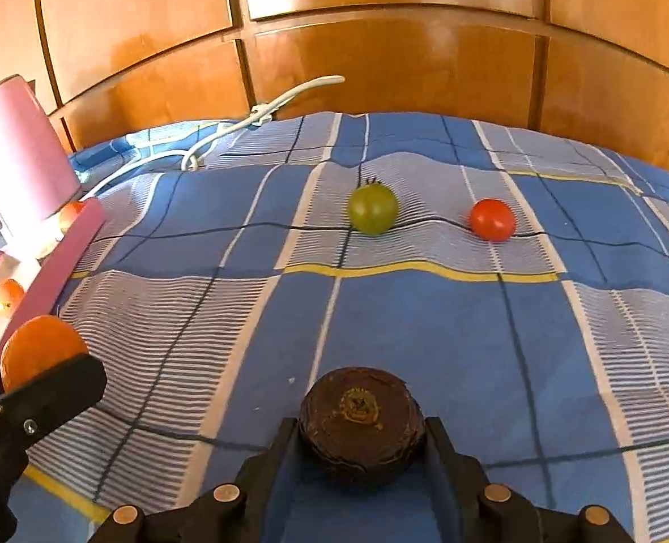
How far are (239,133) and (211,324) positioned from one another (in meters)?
0.335

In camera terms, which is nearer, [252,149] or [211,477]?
[211,477]

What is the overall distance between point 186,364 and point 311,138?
0.988 ft

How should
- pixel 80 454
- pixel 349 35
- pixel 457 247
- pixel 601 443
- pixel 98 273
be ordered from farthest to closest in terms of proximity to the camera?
pixel 349 35, pixel 98 273, pixel 457 247, pixel 80 454, pixel 601 443

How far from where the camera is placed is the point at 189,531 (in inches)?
2.15

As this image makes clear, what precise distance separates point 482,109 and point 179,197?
15.14 inches

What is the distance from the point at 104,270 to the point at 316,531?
0.248 metres

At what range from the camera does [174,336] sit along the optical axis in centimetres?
17.3

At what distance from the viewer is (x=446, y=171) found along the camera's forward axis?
0.932ft

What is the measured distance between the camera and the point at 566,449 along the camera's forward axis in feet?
0.315

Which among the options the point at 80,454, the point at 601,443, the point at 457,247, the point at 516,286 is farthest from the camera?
the point at 457,247

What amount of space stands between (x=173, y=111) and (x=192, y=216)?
0.303m

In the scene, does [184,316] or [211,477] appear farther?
[184,316]

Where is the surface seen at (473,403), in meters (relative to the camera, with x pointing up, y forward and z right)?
(-0.050, 0.120, 0.054)

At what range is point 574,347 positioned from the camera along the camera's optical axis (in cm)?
13.4

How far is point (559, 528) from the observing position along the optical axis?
5.1cm

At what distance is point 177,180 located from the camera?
0.316 m

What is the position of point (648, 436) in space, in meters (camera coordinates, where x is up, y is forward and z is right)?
(-0.062, 0.088, 0.131)

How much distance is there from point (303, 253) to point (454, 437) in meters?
0.141

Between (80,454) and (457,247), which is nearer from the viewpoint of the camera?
(80,454)

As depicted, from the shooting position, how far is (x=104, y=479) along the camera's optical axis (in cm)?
10.6

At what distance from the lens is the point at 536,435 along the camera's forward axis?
0.104 m

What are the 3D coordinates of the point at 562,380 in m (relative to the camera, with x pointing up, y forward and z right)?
(-0.043, 0.121, 0.098)
